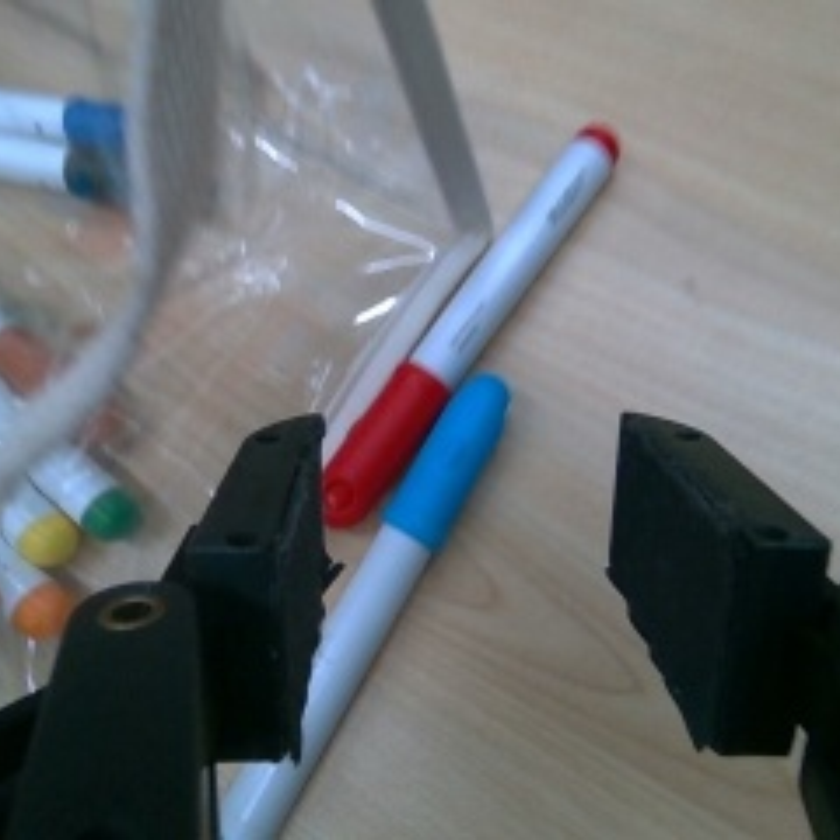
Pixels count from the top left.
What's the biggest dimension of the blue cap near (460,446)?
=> 1.8 inches
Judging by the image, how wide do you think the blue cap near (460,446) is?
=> 0.6 inches
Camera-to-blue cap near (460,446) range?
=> 7.6 inches
